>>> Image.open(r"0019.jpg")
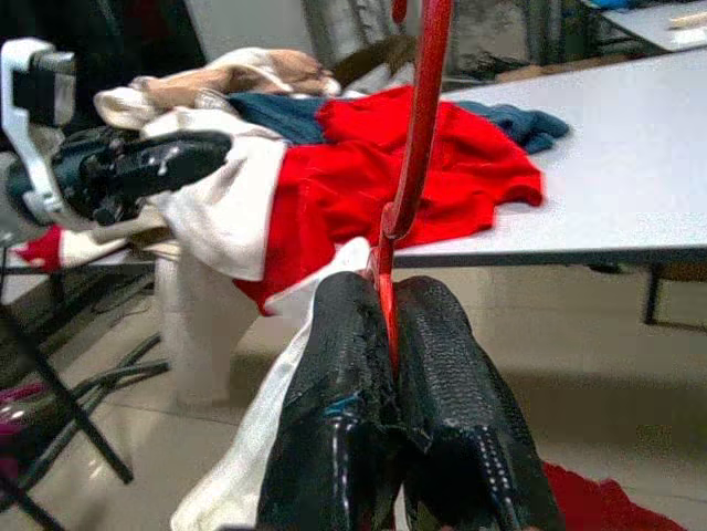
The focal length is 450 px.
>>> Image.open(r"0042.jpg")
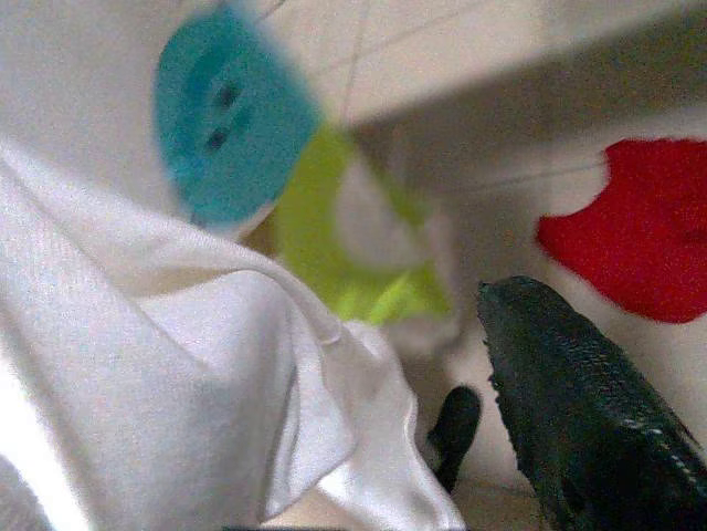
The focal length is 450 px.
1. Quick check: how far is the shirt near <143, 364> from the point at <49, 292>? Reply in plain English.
Estimated: 0.9 inches.
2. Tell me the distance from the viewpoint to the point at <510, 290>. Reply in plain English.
The camera is 3.5 inches from the point at <510, 290>.
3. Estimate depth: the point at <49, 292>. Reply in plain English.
Roughly 3.2 inches from the viewpoint.
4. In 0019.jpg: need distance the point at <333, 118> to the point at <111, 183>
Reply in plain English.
I get 11.9 inches.
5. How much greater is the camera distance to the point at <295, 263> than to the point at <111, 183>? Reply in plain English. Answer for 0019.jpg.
Close to 6.2 inches.
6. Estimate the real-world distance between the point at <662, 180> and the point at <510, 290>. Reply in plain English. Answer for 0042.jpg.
Roughly 30.8 inches in a straight line.
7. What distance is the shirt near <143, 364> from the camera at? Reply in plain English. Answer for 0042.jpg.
Roughly 3.2 inches from the viewpoint.
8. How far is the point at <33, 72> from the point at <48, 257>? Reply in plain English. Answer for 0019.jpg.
Somewhere around 18.0 inches.
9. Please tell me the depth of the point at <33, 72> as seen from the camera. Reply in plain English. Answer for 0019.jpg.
About 10.2 inches from the camera.
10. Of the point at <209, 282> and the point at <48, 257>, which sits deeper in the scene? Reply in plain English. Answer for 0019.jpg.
The point at <48, 257> is the more distant one.
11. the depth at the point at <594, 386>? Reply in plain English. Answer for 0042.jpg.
It's about 2.5 inches away.
